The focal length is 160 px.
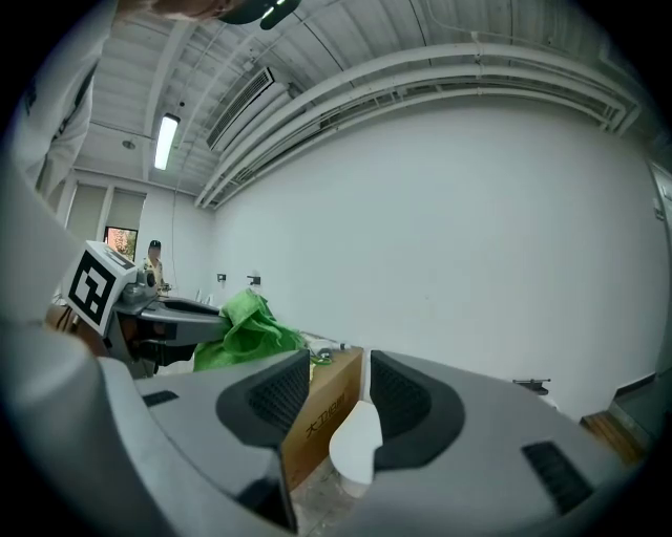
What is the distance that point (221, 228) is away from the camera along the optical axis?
2.657m

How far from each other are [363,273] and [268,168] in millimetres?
1877

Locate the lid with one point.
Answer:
(357, 446)

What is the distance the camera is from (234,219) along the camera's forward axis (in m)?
2.327

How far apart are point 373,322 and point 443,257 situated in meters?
0.620

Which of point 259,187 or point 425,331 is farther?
point 259,187

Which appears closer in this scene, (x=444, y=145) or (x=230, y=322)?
(x=230, y=322)

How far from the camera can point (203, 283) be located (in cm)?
271.2

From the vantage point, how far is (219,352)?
5.65 inches

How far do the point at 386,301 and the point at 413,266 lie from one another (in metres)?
0.281

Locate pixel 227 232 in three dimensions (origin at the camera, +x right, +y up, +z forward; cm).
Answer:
(-196.7, 70.1, 244.9)

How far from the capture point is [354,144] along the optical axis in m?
1.206

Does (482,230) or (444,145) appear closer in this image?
(482,230)

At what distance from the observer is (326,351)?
3.017 ft

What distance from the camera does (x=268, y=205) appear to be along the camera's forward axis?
180.7cm

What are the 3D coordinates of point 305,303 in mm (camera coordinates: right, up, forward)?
(-293, -288, 1387)

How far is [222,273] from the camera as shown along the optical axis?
2455 millimetres

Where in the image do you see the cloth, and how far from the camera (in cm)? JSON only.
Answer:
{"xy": [246, 325], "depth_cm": 14.7}

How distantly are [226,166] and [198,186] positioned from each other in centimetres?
139.1
